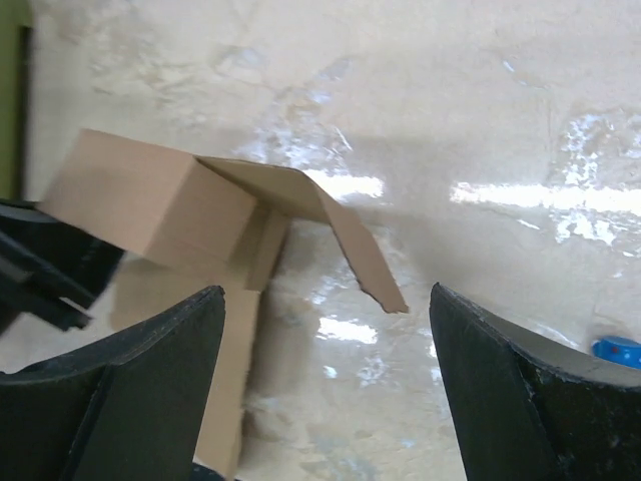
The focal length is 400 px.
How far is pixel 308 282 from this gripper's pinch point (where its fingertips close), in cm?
14.8

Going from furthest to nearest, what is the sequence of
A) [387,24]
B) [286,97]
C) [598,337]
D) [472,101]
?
[286,97], [387,24], [472,101], [598,337]

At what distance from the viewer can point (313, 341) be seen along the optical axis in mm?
295

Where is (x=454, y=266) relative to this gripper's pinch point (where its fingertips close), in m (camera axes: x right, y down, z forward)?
(0.083, -0.005, 0.107)

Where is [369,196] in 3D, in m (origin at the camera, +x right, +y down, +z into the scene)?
(0.029, -0.035, 0.278)

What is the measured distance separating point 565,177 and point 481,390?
0.604ft

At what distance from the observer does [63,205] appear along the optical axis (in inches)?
8.98

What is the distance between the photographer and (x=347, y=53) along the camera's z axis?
283mm

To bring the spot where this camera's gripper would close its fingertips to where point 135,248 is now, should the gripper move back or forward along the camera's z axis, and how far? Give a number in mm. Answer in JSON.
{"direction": "forward", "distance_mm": 44}

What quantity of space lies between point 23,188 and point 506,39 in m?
0.486

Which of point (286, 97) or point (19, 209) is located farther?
point (286, 97)

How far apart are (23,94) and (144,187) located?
0.341 m

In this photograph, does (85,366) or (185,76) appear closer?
(85,366)

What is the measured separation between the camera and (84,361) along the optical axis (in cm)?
7.8

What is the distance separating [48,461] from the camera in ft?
0.198

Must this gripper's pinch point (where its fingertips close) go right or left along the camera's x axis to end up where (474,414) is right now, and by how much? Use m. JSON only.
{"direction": "right", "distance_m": 0.040}

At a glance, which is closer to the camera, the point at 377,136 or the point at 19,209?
the point at 19,209

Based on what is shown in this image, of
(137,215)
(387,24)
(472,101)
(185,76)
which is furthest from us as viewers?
(185,76)

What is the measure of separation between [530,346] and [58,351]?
467mm

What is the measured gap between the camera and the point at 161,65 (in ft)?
1.147

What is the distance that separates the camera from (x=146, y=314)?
0.342 meters

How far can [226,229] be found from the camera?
0.230 meters

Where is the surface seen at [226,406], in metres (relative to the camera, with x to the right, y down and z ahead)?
(-0.080, 0.126, 0.309)

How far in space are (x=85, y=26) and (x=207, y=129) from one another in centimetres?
19.3

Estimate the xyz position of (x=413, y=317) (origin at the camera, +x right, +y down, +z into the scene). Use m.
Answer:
(0.057, 0.048, 0.267)

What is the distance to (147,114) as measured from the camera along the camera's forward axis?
35.7 centimetres

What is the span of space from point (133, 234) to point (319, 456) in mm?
211
